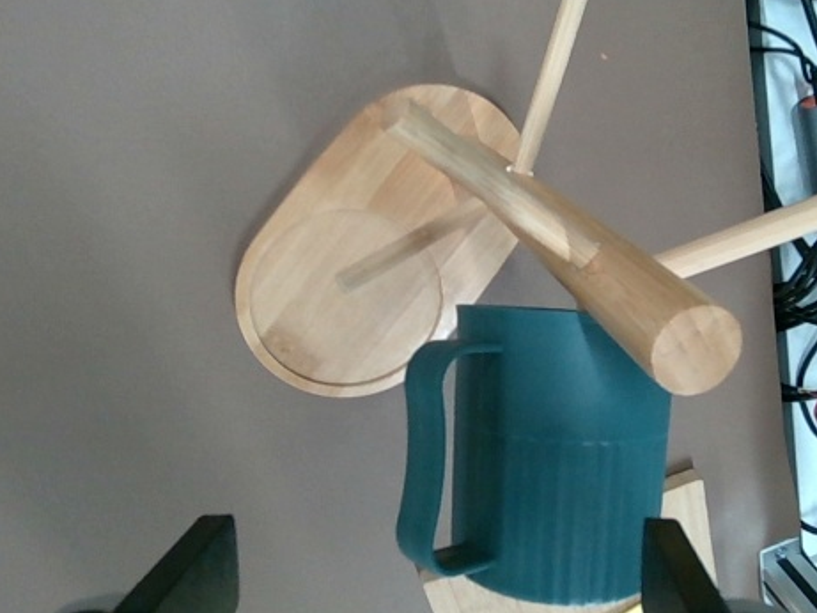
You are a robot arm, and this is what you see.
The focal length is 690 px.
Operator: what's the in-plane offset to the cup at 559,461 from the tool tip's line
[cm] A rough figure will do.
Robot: Right: 3 centimetres, up: 1 centimetre.
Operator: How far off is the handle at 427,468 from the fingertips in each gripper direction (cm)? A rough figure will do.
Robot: Left: 1 centimetre, up: 0 centimetres, forward: 6 centimetres.
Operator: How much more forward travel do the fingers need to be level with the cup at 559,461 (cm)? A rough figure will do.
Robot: About 5 centimetres.
